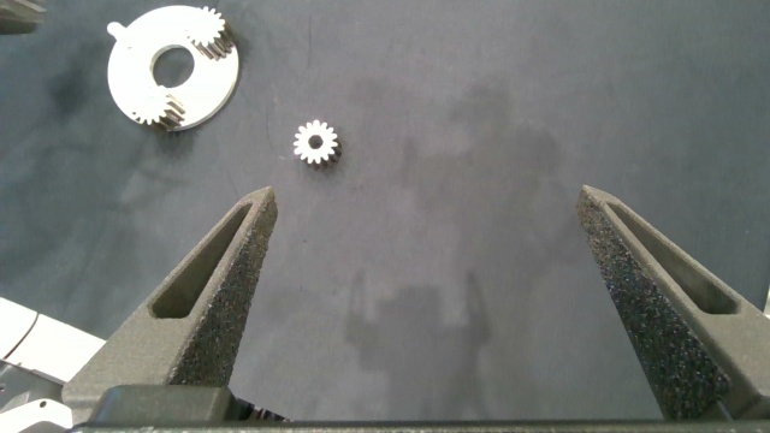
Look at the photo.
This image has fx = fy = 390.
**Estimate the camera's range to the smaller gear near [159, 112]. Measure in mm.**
385 millimeters

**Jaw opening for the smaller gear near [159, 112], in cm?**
4.9 centimeters

